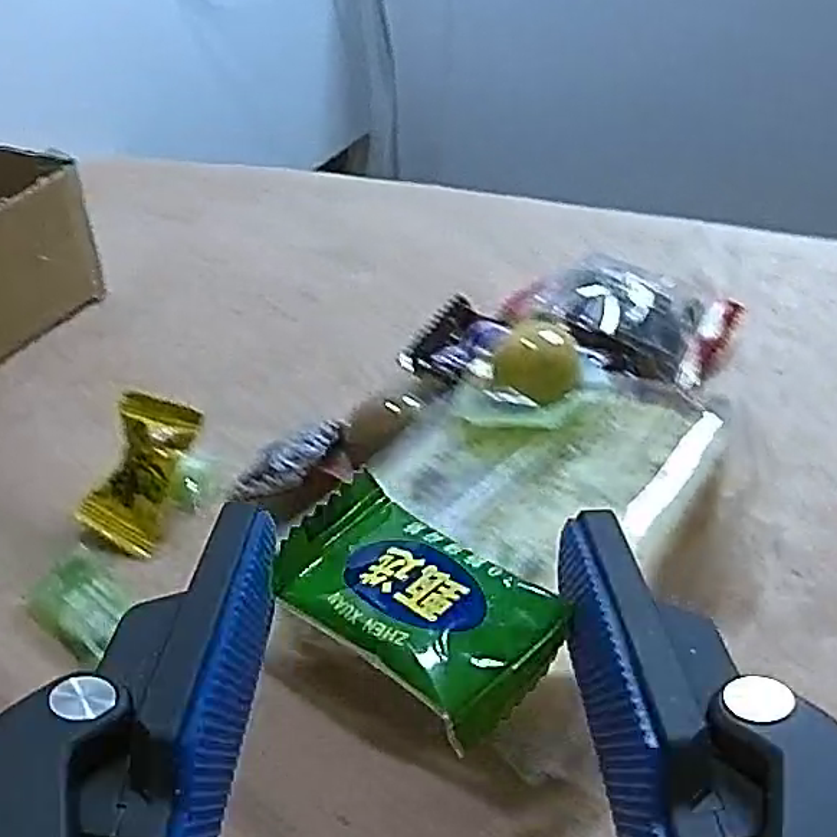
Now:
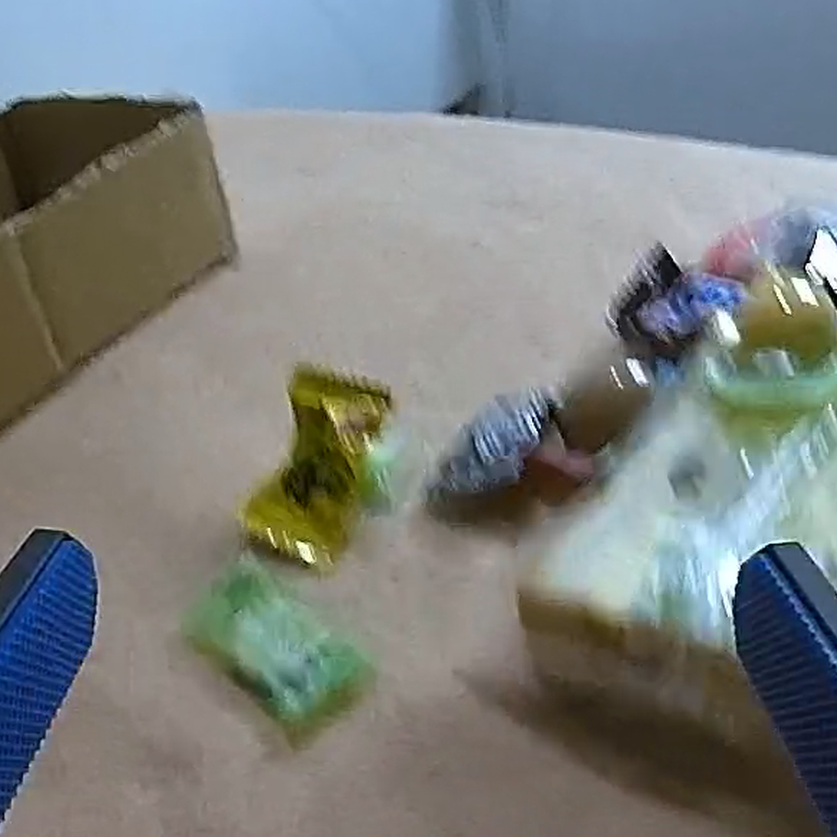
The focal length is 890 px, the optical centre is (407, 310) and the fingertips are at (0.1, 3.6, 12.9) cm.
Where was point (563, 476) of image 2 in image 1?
[338, 484]
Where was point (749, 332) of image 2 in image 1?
[500, 368]
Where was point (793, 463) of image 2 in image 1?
[503, 477]
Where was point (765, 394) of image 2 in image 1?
[498, 419]
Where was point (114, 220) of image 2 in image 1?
out of view
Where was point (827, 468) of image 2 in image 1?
[530, 482]
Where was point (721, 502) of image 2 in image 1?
[439, 505]
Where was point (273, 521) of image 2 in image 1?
[103, 518]
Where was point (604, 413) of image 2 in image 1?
[375, 434]
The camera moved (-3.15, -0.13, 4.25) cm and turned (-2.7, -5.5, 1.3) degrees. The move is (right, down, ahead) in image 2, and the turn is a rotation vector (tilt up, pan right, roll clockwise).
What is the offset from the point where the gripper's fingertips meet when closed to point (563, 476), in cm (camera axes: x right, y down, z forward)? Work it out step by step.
In image 1: (338, 484)
Lens distortion: small
Without the rotation = (338, 484) rotated by (2.7, 5.5, -1.3) degrees = (427, 441)
Disparity in x = 427 - 563 = -136 px
Pixels from centre = 427 - 407 = 20 px
Depth = (focal length · move right - pixels from centre · move ahead) / disparity = (890 · (-3.15) - 20 · 4.25) / (-136) = (-2803.5 - 85) / (-136) = -2888.5 / (-136) = 21.2 cm
Right of the camera ≈ 3.8 cm
Down from the camera ≈ 4.1 cm
From the fingertips = (right, down, depth) - fingertips = (3.8, 4.1, 21.2) - (0.1, 3.6, 12.9) = (3.7, 0.5, 8.3) cm
Between the fingers? no
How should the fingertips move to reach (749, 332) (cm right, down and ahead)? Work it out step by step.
In image 1: (500, 368)
Lens distortion: too large to triangulate
Depth by eye ≈ 19.3 cm
Right of the camera ≈ 7.8 cm
Down from the camera ≈ 0.5 cm
From the fingertips = (right, down, depth) - fingertips = (7.8, 0.5, 19.3) - (0.1, 3.6, 12.9) = (7.7, -3.1, 6.4) cm
Between the fingers? no
